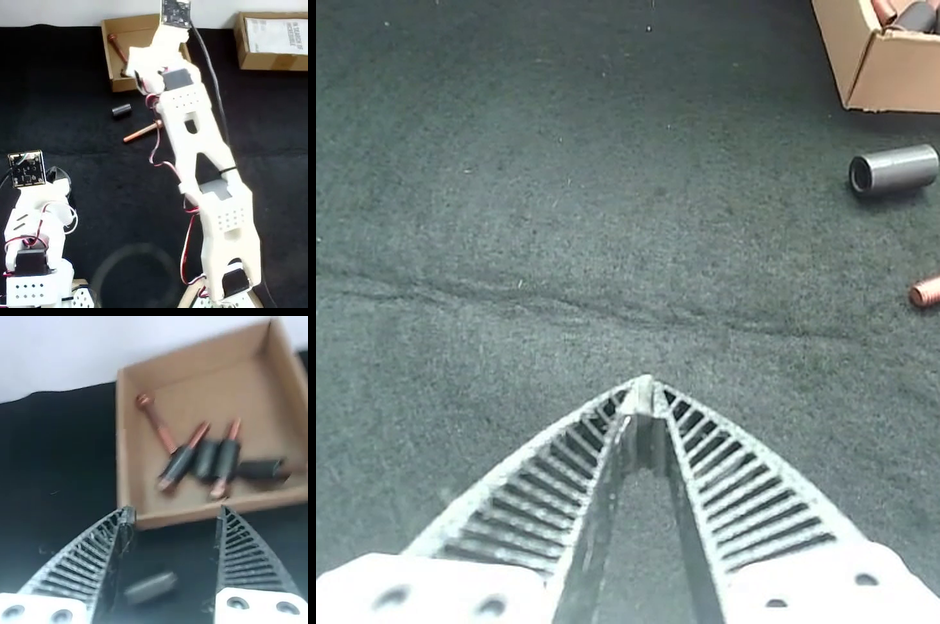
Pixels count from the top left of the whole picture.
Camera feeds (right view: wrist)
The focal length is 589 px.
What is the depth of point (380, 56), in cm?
23.9
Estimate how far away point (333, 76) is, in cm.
23.0
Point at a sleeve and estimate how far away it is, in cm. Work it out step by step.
Position in the image: (893, 172)
Opposite edges: (849, 179), (939, 164)
Apparent span = sqrt((939 - 849)**2 + (179 - 164)**2) = 91 px
Actual span ~ 3.6 cm
Distance = focal length * actual span / apparent span = 589 * 3.6 / 91 = 23.3 cm
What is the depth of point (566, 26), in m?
0.265
